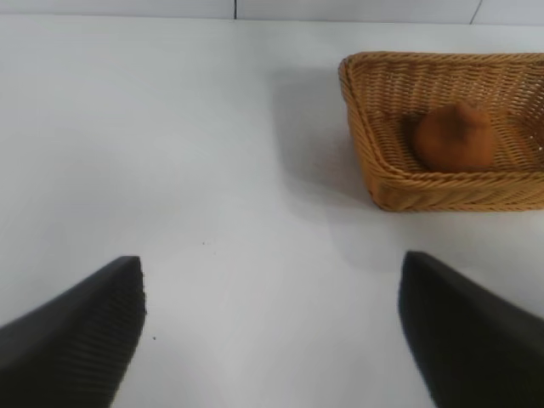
The spot at column 510, row 116 and the basket at column 442, row 180 are 25 centimetres apart.
In this image, the depth of the spot at column 186, row 346 is roughly 34 centimetres.
distance from the orange at column 455, row 135 to the spot at column 186, row 346 is roughly 33 centimetres
From the camera's viewpoint, the farther of the orange at column 455, row 135 and the basket at column 442, row 180 is the orange.
The vector from the spot at column 171, row 27 to the spot at column 289, row 263 has a length of 40 centimetres.
Along the camera's viewing axis, the spot at column 485, row 150 is 46 centimetres out.
Measured from the camera, the spot at column 171, row 27 is 62 centimetres away.
